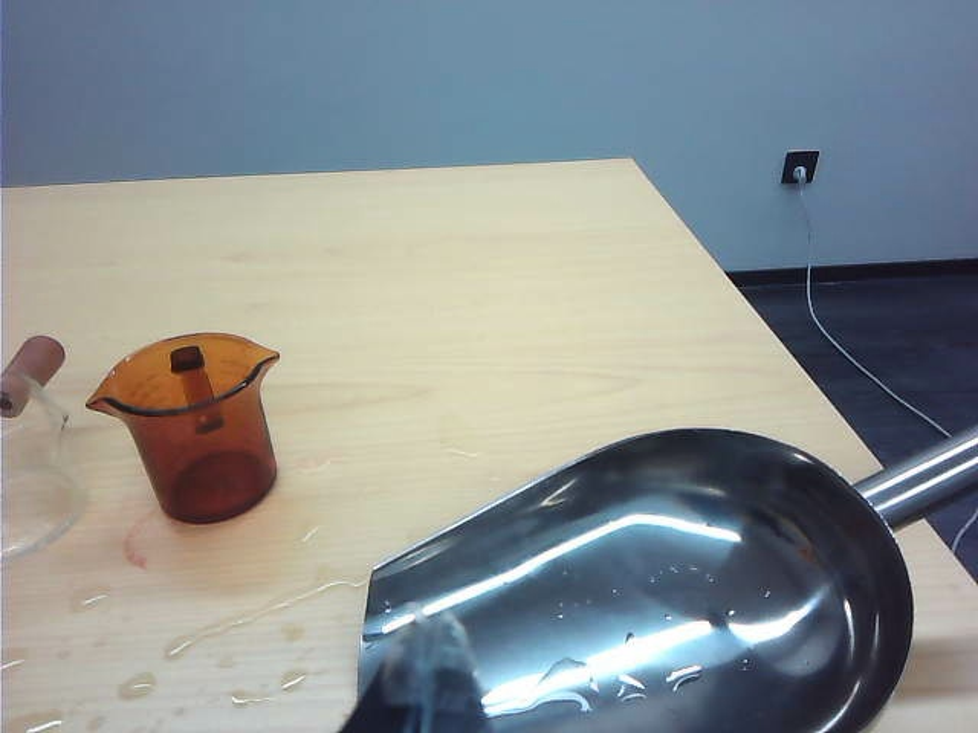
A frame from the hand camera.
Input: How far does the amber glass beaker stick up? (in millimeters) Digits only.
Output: 60
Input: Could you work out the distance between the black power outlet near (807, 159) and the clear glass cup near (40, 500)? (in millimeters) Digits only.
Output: 1963
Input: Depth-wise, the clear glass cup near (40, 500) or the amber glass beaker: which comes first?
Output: amber glass beaker
